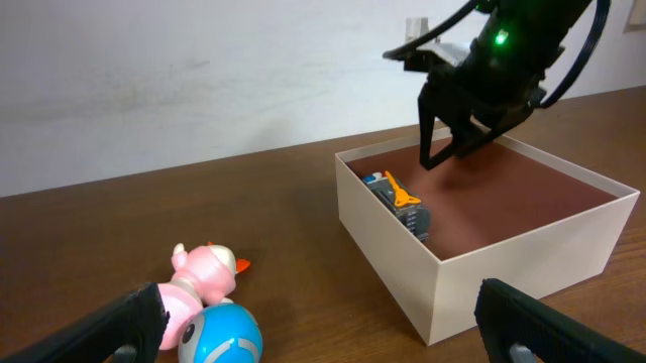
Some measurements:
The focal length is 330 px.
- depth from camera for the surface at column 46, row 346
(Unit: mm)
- 61 mm
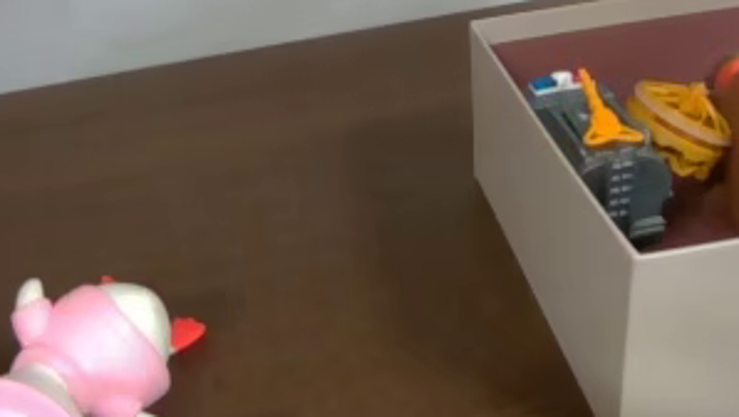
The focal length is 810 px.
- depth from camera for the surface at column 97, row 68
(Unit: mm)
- 608 mm
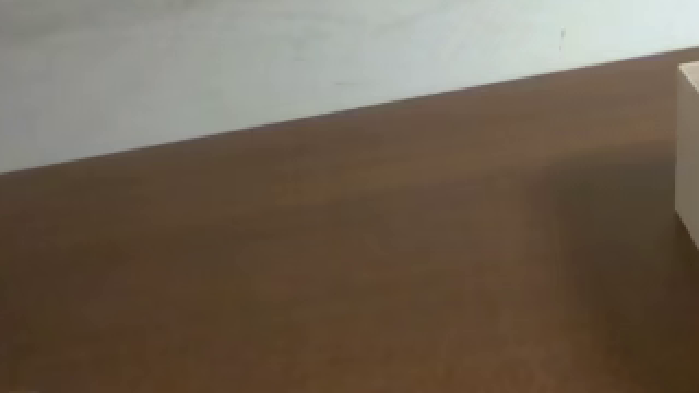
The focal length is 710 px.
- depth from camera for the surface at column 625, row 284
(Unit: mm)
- 366 mm
